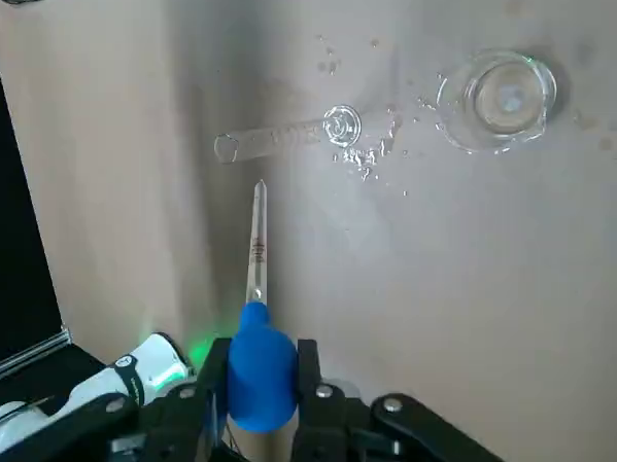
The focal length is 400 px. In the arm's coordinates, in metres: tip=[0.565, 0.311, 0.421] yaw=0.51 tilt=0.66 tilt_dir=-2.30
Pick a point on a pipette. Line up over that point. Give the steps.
Pipette: pixel (260, 366)
Where the gripper would land: (490, 174)
Offset right in the picture ≈ 0.014 m, after correcting for the viewing angle (in raw pixels, the point is left of the landing spot)
Offset up in the picture ≈ 0.014 m, after correcting for the viewing angle (in raw pixels, the point is below the landing spot)
Picture right, in the arm's axes = (cos(yaw), sin(yaw)) = (cos(0.51), sin(0.51)) = (0.873, 0.488)
Picture up, in the arm's axes = (-sin(yaw), cos(yaw)) = (-0.488, 0.873)
Move = offset right × picture right + offset up × picture up = 0.014 × (0.873, 0.488) + 0.014 × (-0.488, 0.873) = (0.005, 0.019) m
New position = tip + move = (0.565, 0.311) + (0.005, 0.019) = (0.570, 0.330) m
Distance to move = √(0.005² + 0.019²) = 0.01965 m
Already lined up (within 0.02 m)? 0.01965 < 0.02, so yes
